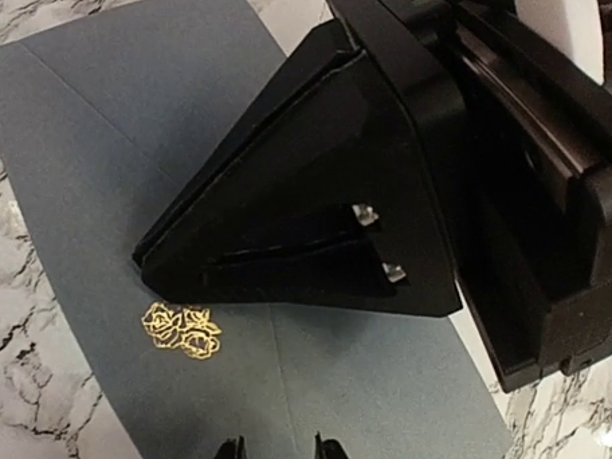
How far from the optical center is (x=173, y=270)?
0.11m

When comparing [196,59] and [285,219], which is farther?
[196,59]

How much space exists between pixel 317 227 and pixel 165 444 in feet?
0.24

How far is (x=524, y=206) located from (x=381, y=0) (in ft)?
0.18

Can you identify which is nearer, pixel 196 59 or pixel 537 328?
pixel 537 328

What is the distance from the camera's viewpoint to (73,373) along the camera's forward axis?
10.9cm

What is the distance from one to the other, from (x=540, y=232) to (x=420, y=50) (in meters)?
0.04

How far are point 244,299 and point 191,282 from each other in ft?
0.05

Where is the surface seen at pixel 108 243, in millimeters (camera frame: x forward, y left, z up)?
(123, 57, -4)

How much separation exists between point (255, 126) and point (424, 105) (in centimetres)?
3.8

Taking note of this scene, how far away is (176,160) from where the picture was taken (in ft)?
0.46

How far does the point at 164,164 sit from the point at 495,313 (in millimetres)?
104

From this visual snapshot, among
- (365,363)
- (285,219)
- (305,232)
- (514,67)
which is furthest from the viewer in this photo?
(365,363)

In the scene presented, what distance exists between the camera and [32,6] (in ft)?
0.46

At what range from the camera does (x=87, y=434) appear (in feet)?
0.34

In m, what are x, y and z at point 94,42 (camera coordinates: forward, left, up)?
(0.143, 0.076, 0.068)

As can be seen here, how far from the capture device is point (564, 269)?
0.06m

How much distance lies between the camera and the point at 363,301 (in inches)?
4.34

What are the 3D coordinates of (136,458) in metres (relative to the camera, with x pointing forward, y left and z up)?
(0.108, 0.046, -0.063)

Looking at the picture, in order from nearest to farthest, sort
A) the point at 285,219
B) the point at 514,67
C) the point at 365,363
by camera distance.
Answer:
the point at 514,67 < the point at 285,219 < the point at 365,363

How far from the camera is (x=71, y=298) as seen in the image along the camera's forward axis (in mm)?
115

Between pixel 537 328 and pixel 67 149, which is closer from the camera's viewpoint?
pixel 537 328

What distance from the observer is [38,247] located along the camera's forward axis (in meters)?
0.12
